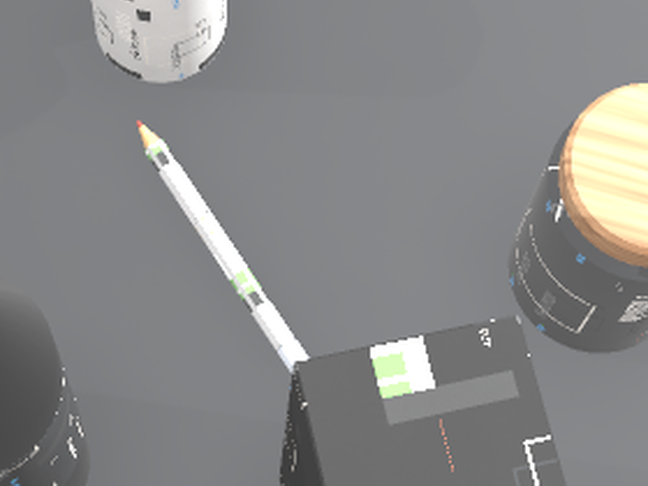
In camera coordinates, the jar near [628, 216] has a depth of 57 cm.
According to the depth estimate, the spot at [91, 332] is 67 cm from the camera.
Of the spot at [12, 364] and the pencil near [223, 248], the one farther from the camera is the pencil near [223, 248].
